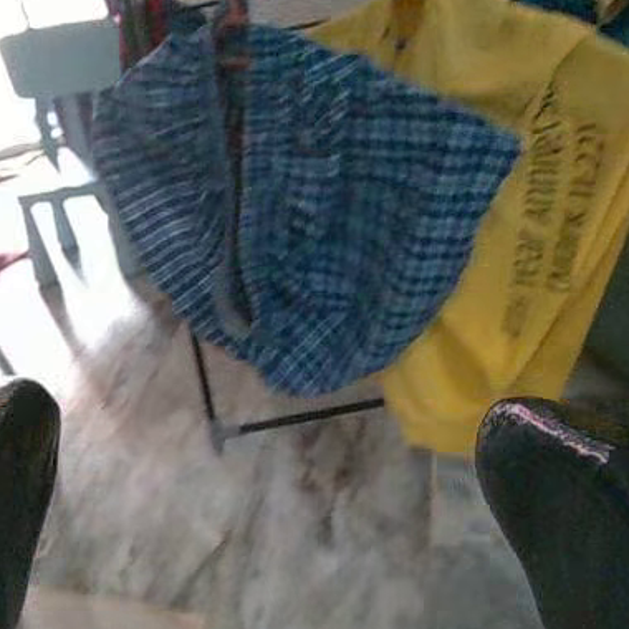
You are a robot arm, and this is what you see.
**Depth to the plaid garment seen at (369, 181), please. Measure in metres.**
0.557

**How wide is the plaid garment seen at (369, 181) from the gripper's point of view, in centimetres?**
37.5

